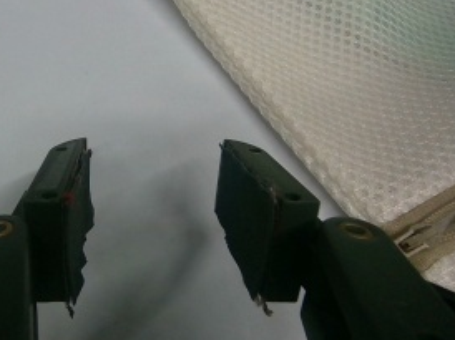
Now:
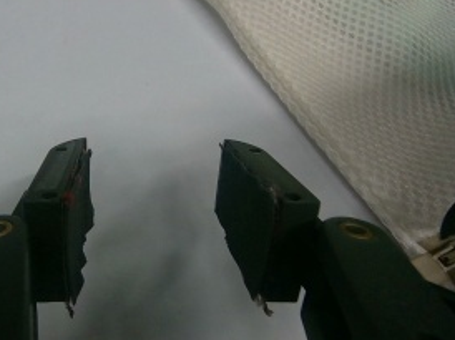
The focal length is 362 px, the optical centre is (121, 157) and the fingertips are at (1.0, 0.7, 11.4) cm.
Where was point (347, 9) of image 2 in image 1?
out of view
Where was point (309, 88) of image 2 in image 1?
[271, 74]
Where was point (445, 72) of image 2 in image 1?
[411, 39]
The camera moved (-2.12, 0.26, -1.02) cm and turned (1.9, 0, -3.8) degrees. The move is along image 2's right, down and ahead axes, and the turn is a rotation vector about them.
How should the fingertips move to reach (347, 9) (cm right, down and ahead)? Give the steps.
Match in image 1: out of view, so can't triangulate
Depth ≈ 17.5 cm
Right of the camera ≈ 11.1 cm
Down from the camera ≈ -7.3 cm
Offset = (right, down, depth) - fingertips = (11.1, -7.3, 17.5) - (1.0, 0.7, 11.4) = (10.1, -8.0, 6.1) cm
Would closing now pinch that exact spot? no
